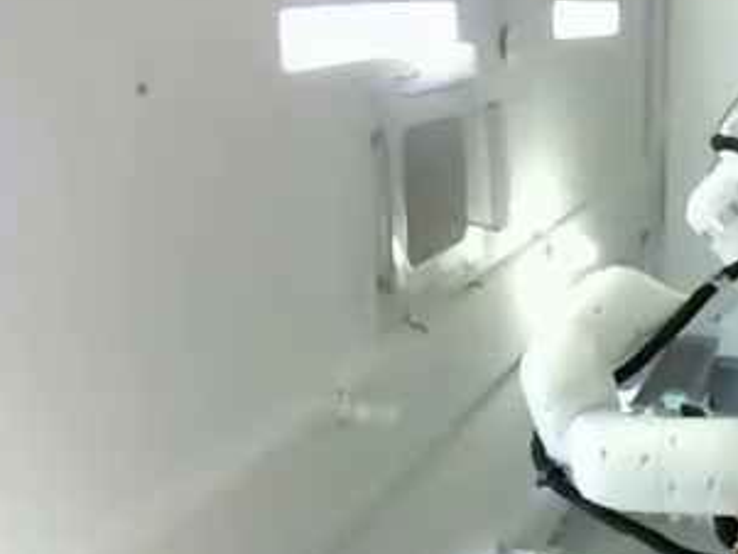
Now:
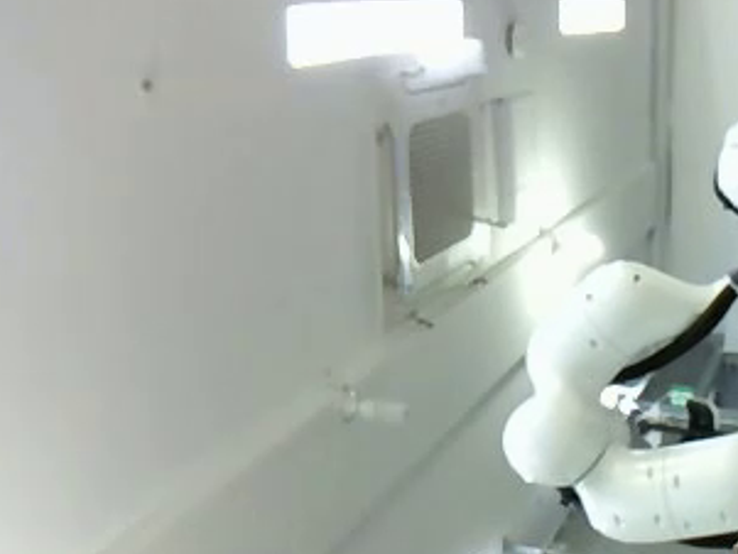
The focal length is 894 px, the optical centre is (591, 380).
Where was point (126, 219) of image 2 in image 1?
[121, 223]
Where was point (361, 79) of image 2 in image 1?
[355, 83]
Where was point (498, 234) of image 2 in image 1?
[492, 237]
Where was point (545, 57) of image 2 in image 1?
[539, 61]
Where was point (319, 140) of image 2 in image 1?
[314, 144]
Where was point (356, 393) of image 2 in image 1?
[350, 396]
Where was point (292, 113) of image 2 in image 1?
[287, 118]
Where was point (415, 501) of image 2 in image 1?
[410, 505]
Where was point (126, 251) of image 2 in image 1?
[121, 255]
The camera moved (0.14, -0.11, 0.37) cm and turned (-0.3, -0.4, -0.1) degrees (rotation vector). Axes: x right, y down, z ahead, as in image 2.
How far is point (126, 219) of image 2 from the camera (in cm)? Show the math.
In image 1: (121, 223)
Lens distortion: too large to triangulate
Depth by eye ≈ 185.5 cm
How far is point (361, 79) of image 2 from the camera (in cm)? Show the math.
In image 1: (355, 83)
Lens distortion: too large to triangulate
Depth by eye ≈ 268.7 cm
